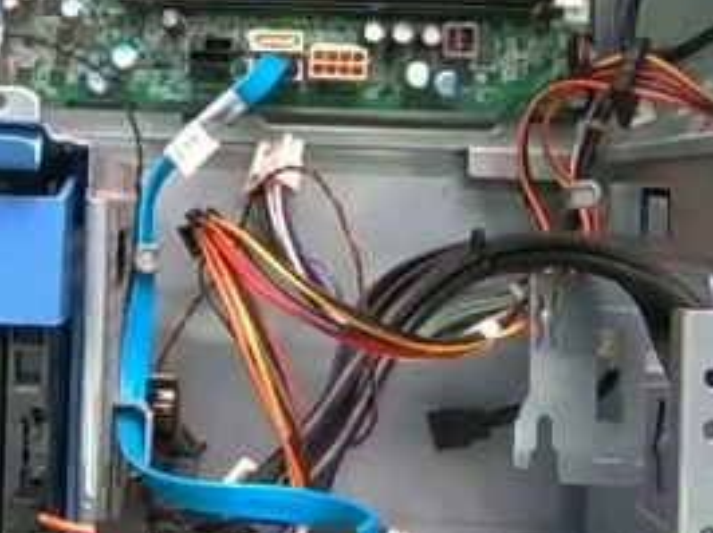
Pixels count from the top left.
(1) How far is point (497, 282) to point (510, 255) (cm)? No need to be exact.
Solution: 3 cm.
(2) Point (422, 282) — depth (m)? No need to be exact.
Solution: 0.32 m.
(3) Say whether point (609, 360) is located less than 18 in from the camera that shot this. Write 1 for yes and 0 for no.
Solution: 1
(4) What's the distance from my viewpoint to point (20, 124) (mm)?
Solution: 203 mm.
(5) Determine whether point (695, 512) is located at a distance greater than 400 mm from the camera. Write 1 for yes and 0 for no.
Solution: 0
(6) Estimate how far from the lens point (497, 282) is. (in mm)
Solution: 351 mm.
